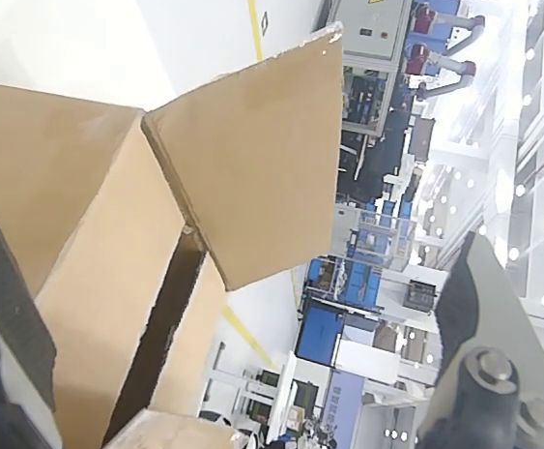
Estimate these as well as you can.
Query: Give me the depth of point (499,169). Tell me briefly.
Result: Along the camera's viewing axis, point (499,169) is 7.41 meters out.
Query: Give the depth of point (76,191) relative to the camera. Tell me briefly.
Result: The distance from the camera to point (76,191) is 0.20 meters.
Query: So how far away from us is point (233,369) in this picture? Tell me briefly.
Result: The image puts point (233,369) at a depth of 4.55 meters.
Query: Please report the distance between the lens and point (8,117). Tell me briefly.
Result: The camera depth at point (8,117) is 0.23 meters.
Query: How far is point (491,351) from where the picture was taken? Use a full sentence.
Result: From where the picture was taken, point (491,351) is about 0.08 meters away.
Query: How far does the camera sit from point (502,168)? Use a full sentence.
Result: From the viewpoint of this photo, point (502,168) is 7.39 meters away.
Query: quick q: point (351,284) under 3.5 meters from the cam?
Result: no
